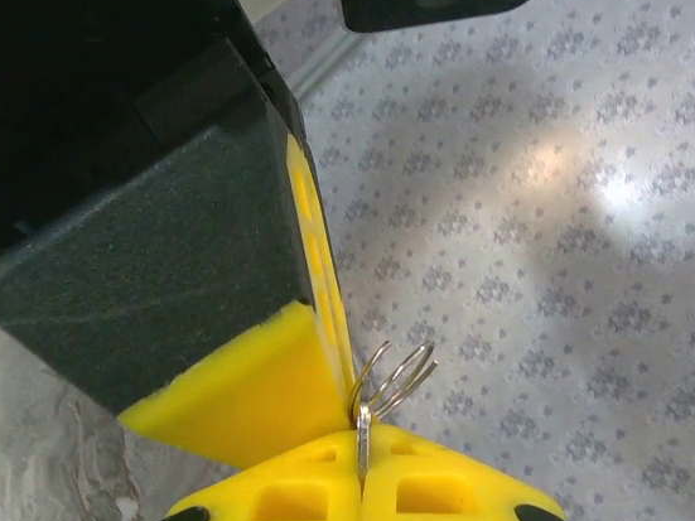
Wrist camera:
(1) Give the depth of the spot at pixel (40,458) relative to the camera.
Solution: I'd estimate 37.5 cm.
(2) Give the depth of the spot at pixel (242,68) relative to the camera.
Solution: I'd estimate 8.1 cm.
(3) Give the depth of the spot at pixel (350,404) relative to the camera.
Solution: I'd estimate 9.5 cm.
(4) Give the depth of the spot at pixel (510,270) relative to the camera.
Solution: I'd estimate 68.7 cm.
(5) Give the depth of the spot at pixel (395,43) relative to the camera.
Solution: I'd estimate 81.5 cm.
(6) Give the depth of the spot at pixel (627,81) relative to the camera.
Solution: I'd estimate 62.0 cm.
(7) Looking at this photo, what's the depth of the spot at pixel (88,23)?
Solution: Maybe 7.1 cm.
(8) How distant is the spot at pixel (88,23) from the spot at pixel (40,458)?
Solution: They're about 40.7 cm apart.
